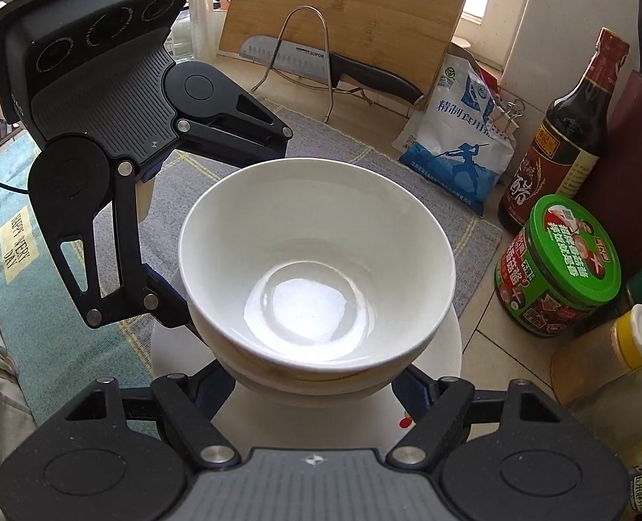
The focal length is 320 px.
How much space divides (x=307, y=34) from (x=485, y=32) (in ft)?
0.86

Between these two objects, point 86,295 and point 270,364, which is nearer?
point 270,364

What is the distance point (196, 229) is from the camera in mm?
115

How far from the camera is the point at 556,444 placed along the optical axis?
0.05 meters

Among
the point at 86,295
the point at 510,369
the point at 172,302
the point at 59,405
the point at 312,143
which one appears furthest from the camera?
the point at 312,143

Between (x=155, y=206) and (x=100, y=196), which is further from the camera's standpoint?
(x=155, y=206)

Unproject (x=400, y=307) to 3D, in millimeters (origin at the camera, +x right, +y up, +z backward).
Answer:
(32, -18, -126)

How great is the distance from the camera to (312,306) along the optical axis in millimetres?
138

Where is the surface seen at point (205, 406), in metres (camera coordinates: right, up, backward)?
(-0.039, -0.048, -0.095)

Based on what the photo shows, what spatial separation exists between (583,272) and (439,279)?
0.17 metres

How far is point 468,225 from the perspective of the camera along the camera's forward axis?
0.992 feet

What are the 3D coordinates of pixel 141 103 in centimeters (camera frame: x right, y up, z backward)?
(-8.9, 8.2, -13.2)

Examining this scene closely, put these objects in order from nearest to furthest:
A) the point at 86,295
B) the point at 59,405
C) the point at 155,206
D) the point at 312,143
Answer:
1. the point at 86,295
2. the point at 59,405
3. the point at 155,206
4. the point at 312,143

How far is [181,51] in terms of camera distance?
52.2 centimetres

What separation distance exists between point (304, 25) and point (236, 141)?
1.054 feet

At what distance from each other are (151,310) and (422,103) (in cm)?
34.8

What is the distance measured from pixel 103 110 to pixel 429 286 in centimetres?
16.6

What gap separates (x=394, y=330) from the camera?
121 mm

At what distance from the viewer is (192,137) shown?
0.490 feet

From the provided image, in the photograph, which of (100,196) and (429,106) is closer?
(100,196)

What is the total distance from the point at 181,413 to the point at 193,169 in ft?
1.01

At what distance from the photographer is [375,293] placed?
0.463 feet

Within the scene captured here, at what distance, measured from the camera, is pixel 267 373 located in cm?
8.7
